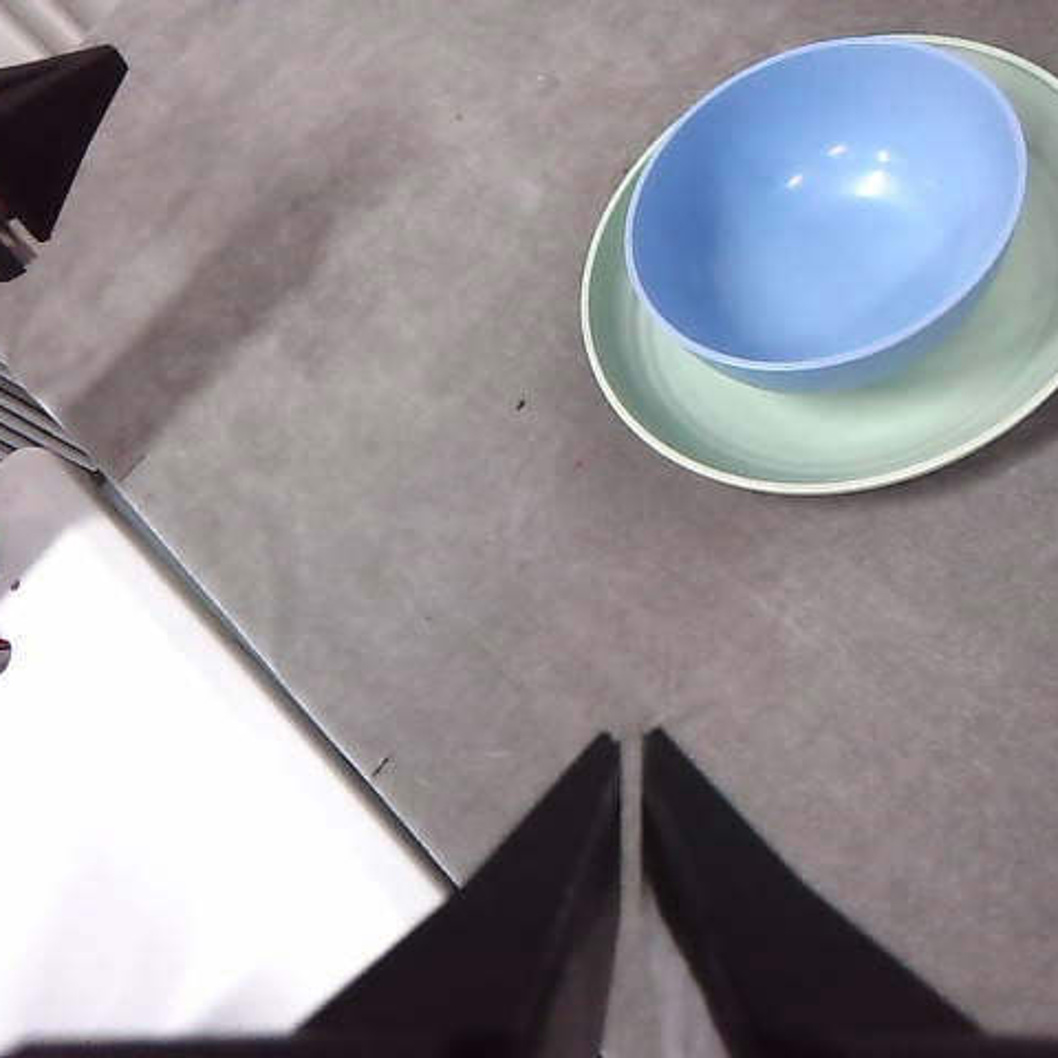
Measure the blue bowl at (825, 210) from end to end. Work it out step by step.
True span: about 13.5 cm
Opposite edges: (718, 370), (932, 49)
Span in pixels = sqrt((932 - 718)^2 + (370 - 49)^2) = 386 px
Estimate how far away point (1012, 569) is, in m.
0.326
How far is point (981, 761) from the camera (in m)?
0.308
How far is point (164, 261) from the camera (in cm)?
54.8
